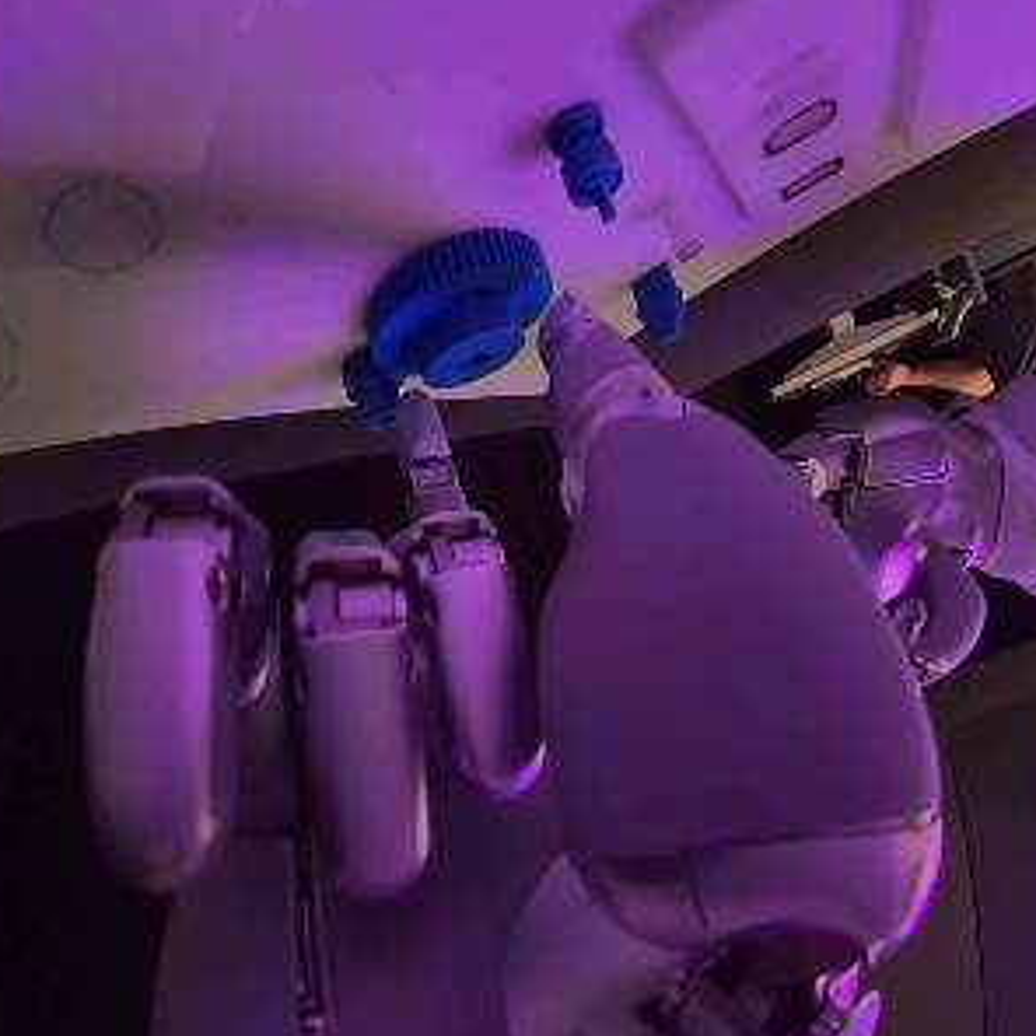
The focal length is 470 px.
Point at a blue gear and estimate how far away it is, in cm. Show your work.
Pixel: (460, 309)
Endpoints: (373, 338), (552, 278)
Size in pixels = √((552 - 373)² + (338 - 278)²) = 189 px
True size ≈ 5.6 cm
Depth = focal length · true size / size in pixels = 470 · 5.6 / 189 = 13.9 cm
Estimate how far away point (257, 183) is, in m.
0.073
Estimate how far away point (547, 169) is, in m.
0.108
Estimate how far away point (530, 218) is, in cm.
12.6
